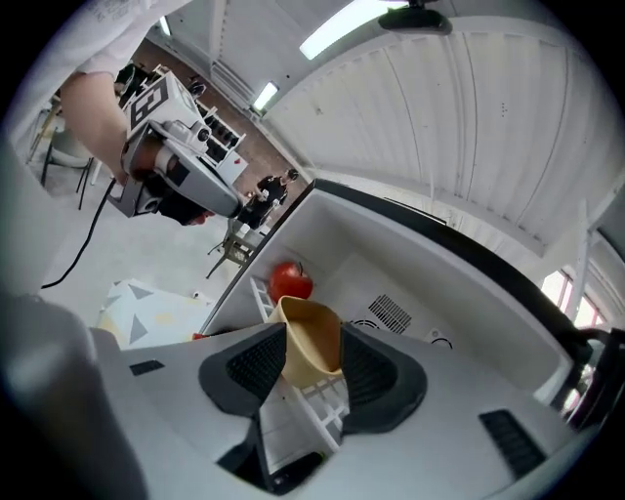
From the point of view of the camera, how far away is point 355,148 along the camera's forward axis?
2.30 metres

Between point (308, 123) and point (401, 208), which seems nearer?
point (401, 208)

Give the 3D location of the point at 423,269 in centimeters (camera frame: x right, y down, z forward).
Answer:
(12.4, 2.2, 14.4)

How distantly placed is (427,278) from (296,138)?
13.609 feet

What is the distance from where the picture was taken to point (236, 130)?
2818 millimetres

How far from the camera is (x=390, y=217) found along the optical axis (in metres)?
0.14

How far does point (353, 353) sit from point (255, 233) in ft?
6.59

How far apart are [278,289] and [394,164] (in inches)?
102.71

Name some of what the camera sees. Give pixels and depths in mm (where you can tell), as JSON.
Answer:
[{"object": "apple", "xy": [290, 280], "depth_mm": 242}, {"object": "container", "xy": [312, 343]}]

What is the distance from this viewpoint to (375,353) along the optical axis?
6.0cm

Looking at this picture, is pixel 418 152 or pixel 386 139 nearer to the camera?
pixel 418 152

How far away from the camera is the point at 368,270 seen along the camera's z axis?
1.100ft

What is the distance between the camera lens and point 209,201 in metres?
0.12

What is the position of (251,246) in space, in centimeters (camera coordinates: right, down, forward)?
(-68.5, -3.3, 155.7)

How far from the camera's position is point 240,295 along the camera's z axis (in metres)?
0.27

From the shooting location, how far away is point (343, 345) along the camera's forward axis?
90 mm

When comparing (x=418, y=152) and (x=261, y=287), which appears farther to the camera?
(x=418, y=152)

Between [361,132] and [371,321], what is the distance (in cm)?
260.5
